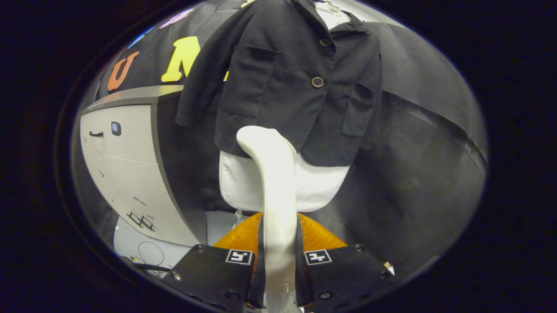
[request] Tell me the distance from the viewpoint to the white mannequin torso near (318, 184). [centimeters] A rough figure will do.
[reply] 32 centimeters
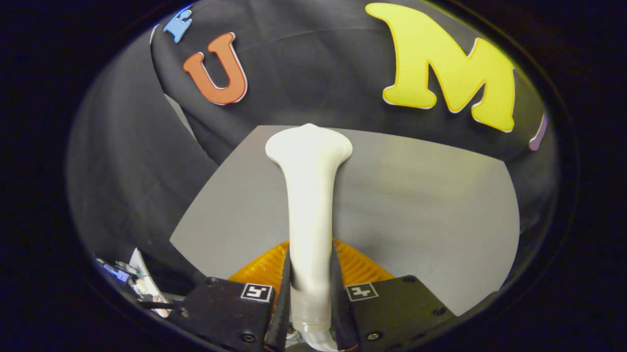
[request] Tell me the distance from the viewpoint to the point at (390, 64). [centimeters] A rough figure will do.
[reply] 20 centimeters
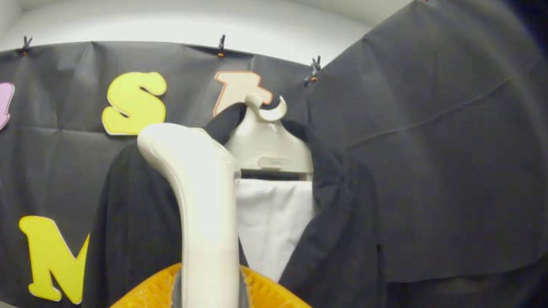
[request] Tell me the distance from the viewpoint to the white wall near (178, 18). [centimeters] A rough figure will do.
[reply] 81 centimeters
